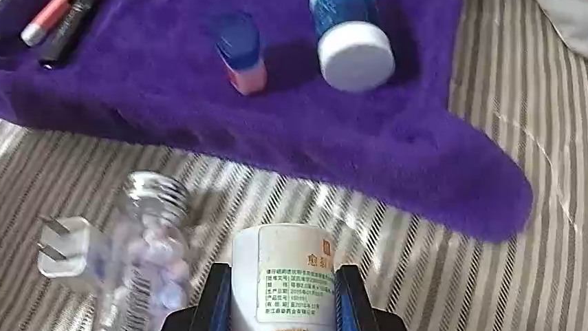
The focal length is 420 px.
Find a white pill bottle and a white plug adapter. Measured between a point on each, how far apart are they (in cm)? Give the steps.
White pill bottle: pixel (284, 285), depth ≈ 9.9 cm
White plug adapter: pixel (62, 247), depth ≈ 16.7 cm
Gap in the image plane ≈ 9.9 cm
Depth gap = 16.7 − 9.9 = 6.8 cm
Straight-line distance = √(gap in the image plane² + depth gap²) = √(9.9² + 6.8²) = 12.0 cm
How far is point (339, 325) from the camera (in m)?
0.099
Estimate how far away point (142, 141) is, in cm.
21.8
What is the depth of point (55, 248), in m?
0.167
